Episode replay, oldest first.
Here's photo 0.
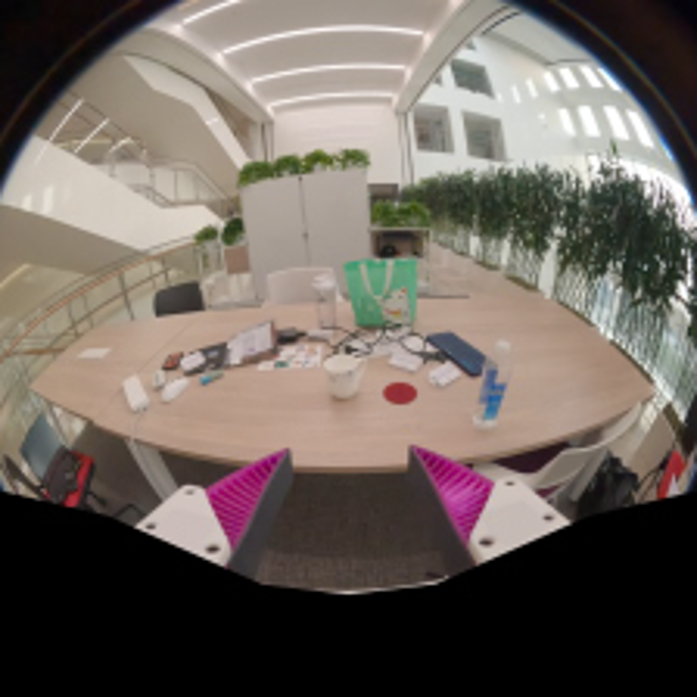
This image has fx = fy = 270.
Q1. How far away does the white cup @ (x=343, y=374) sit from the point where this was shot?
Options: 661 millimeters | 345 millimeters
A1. 661 millimeters

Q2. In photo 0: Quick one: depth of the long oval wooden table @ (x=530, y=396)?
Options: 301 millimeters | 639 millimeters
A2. 639 millimeters

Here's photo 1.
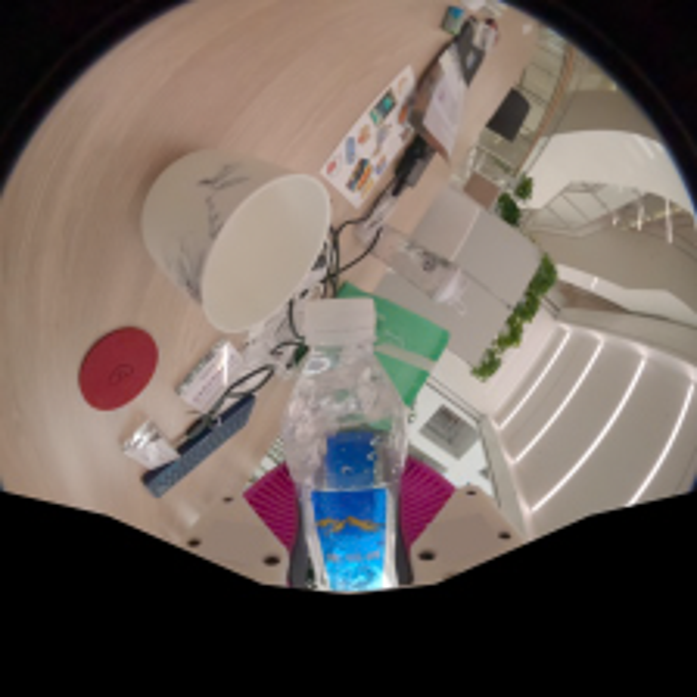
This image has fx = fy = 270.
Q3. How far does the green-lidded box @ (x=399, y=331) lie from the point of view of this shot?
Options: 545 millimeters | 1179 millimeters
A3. 545 millimeters

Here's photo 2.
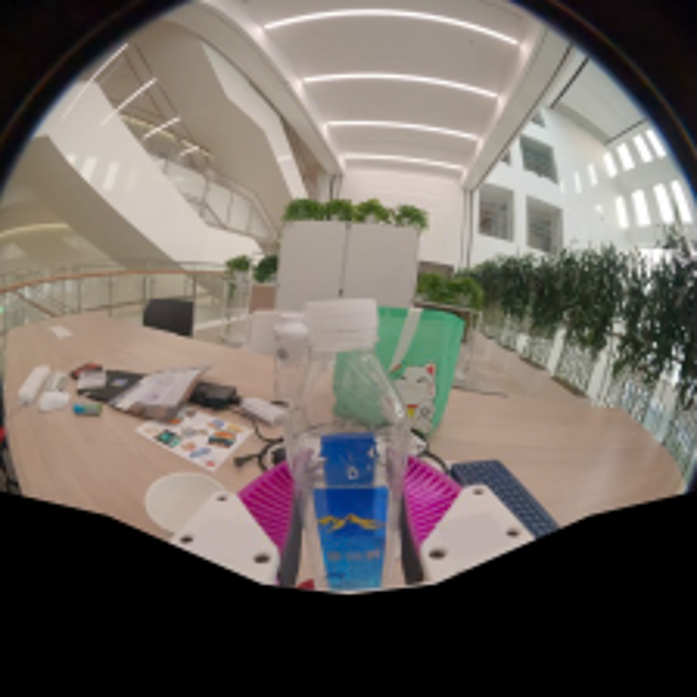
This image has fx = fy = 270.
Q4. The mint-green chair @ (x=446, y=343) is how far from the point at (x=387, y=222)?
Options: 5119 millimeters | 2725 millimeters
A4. 2725 millimeters

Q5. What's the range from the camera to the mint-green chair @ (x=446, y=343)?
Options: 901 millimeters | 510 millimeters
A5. 510 millimeters

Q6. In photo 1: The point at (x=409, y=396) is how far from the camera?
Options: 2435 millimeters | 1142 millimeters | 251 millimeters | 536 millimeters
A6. 536 millimeters

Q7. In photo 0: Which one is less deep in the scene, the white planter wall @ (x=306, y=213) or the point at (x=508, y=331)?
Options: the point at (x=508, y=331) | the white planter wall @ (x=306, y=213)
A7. the point at (x=508, y=331)

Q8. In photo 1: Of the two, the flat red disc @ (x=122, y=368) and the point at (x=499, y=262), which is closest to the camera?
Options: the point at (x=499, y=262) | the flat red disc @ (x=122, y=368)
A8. the flat red disc @ (x=122, y=368)

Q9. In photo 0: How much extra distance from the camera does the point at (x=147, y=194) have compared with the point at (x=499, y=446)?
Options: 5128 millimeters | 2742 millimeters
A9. 2742 millimeters

